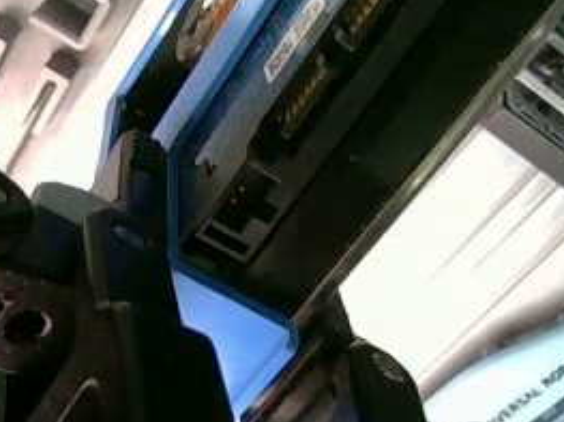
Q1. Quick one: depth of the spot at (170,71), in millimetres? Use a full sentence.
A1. From where the picture was taken, the spot at (170,71) is about 207 millimetres away.

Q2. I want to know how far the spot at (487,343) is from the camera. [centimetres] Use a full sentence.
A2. In camera coordinates, the spot at (487,343) has a depth of 51.8 centimetres.

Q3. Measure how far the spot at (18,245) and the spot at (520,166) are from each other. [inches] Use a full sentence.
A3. The direct distance between the spot at (18,245) and the spot at (520,166) works out to 15.8 inches.

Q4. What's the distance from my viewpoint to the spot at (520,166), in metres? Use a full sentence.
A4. From where the picture was taken, the spot at (520,166) is about 0.474 metres away.

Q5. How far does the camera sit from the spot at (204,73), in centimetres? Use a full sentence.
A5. The distance between the lens and the spot at (204,73) is 16.6 centimetres.

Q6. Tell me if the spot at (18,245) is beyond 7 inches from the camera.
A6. Nope

